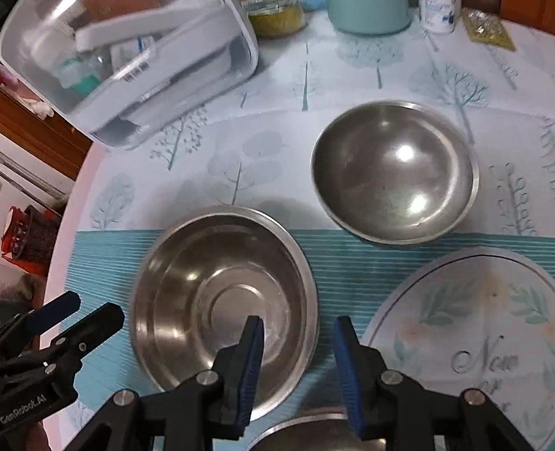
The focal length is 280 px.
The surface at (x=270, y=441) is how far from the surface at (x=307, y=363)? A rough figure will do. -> Approx. 5 cm.
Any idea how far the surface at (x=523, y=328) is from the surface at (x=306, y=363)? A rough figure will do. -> Approx. 17 cm.
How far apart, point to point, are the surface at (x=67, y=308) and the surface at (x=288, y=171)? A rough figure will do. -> Approx. 23 cm.
